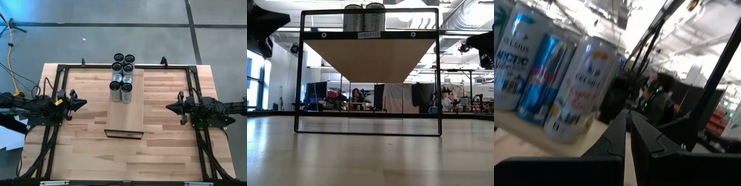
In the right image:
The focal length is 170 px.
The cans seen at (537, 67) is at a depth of 23.6 cm.
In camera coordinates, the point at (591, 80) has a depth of 22.5 cm.
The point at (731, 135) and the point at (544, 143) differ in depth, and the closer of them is the point at (544, 143).
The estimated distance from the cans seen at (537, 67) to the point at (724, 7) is 380.0 cm.
